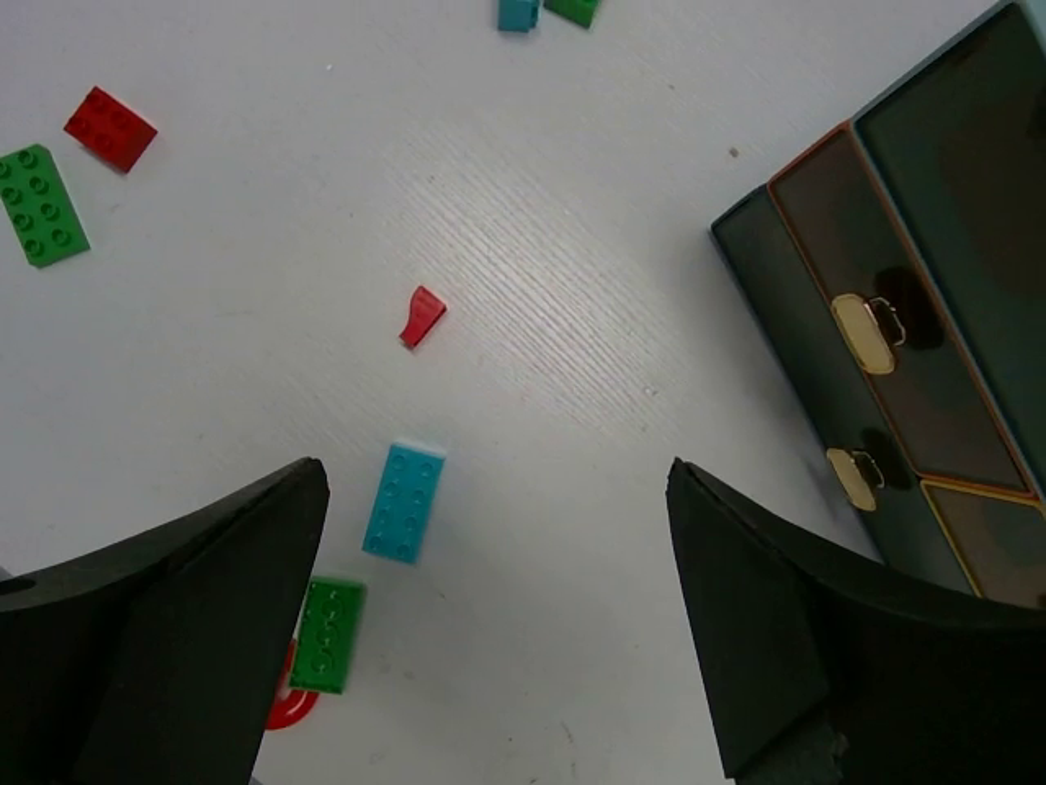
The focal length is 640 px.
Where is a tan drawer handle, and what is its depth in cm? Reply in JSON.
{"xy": [862, 318], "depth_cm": 27.5}
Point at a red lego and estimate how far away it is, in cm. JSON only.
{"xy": [427, 306], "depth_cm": 37.2}
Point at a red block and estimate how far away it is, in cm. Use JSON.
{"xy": [103, 123], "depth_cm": 35.8}
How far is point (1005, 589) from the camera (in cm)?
28.6
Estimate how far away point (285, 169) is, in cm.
38.1
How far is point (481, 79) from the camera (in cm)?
38.7
